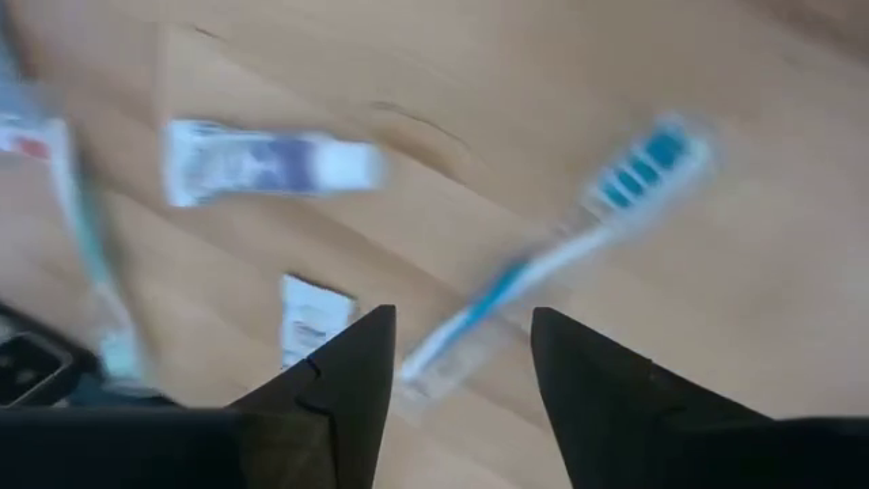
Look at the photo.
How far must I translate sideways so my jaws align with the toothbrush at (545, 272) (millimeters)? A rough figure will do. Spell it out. thirty-two millimetres right
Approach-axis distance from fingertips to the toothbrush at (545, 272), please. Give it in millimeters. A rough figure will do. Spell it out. fifty-six millimetres
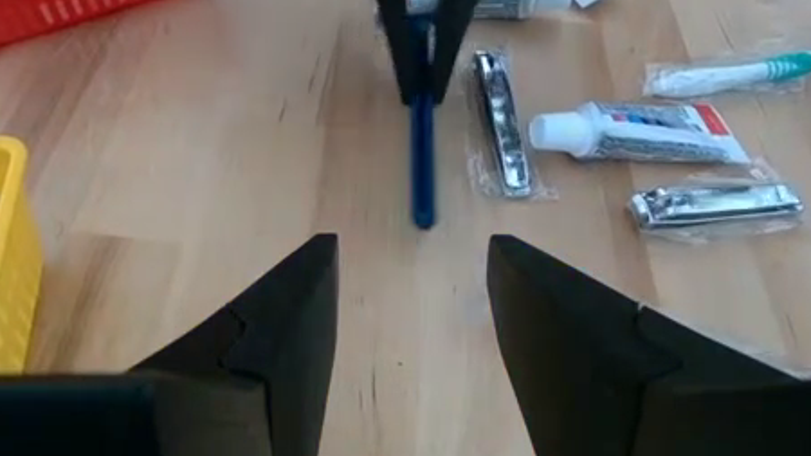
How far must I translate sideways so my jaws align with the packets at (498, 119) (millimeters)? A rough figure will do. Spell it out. fifty millimetres right
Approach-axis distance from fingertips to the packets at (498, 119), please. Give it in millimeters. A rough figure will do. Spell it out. one hundred fifty-nine millimetres
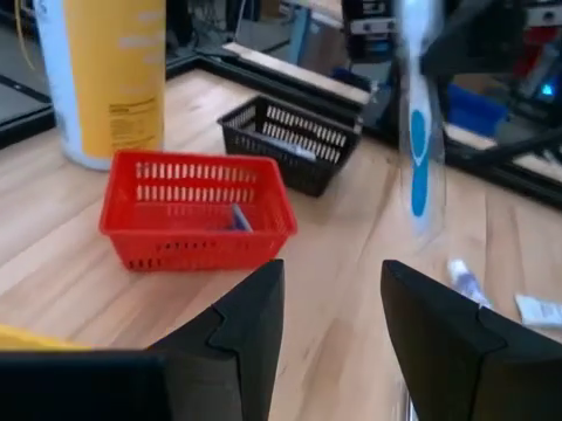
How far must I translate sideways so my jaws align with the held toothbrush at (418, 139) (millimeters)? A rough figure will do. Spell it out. fifty-eight millimetres right
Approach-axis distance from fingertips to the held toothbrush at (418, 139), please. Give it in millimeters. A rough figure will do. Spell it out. one hundred twenty-six millimetres
